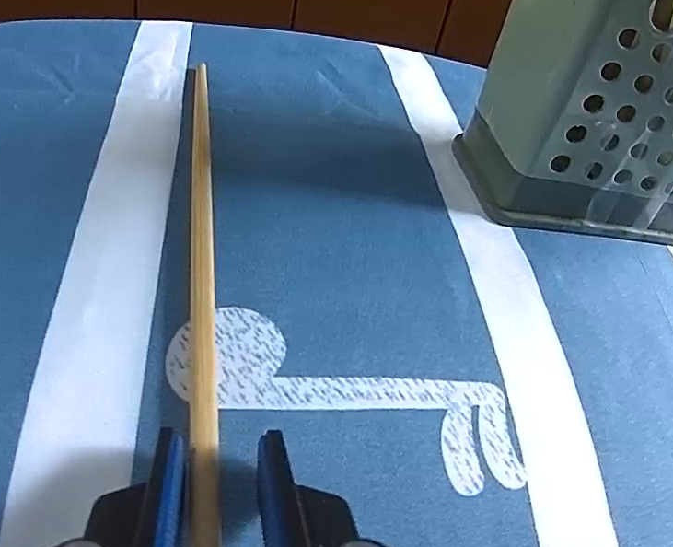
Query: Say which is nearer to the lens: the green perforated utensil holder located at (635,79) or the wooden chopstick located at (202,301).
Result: The wooden chopstick.
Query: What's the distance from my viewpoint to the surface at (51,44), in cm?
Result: ~24.1 centimetres.
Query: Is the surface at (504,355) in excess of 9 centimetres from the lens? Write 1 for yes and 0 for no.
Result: 1
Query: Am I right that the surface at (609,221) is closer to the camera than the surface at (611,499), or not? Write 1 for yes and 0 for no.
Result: 0
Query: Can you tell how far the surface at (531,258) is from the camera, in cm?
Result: ~20.8 centimetres.
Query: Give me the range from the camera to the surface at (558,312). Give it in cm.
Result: ~19.1 centimetres.
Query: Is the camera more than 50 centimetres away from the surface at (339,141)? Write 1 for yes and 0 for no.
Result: 0
